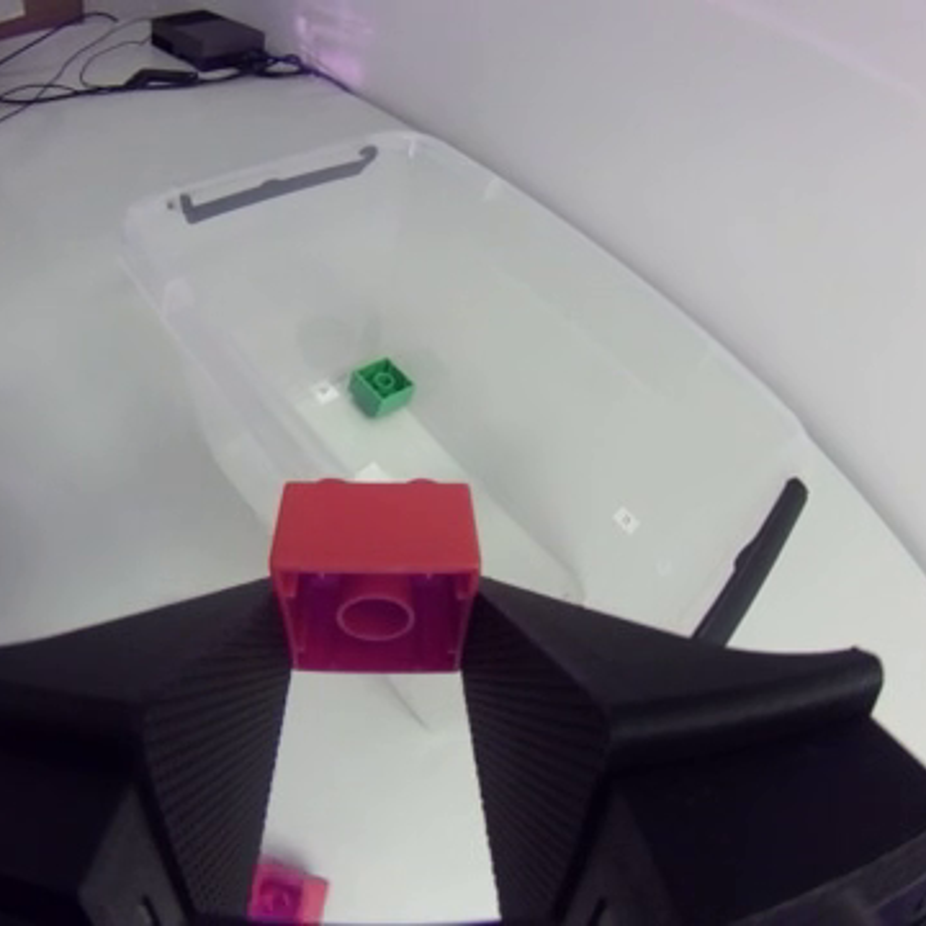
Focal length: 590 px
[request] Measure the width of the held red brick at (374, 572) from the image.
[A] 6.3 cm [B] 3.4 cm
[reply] B
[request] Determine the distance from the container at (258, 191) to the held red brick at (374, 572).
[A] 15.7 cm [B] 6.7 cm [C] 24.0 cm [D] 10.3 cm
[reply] C
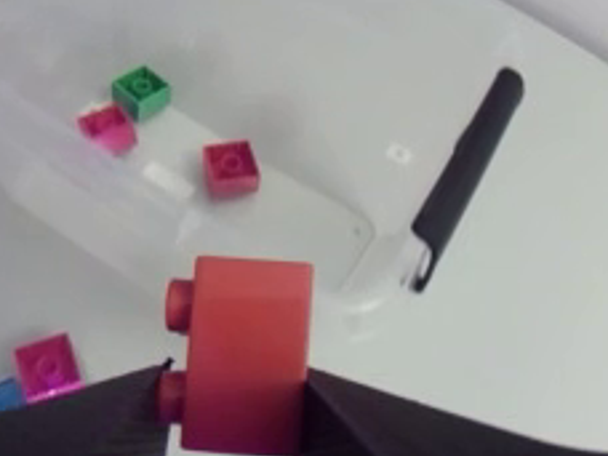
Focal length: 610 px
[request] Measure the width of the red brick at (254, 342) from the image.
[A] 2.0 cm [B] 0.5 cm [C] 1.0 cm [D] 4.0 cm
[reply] A
